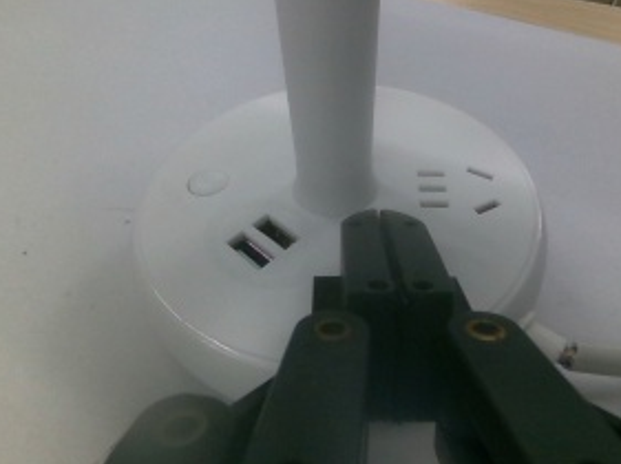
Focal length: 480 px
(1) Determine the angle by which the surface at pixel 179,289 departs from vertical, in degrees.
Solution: 88
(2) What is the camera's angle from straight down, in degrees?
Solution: 43
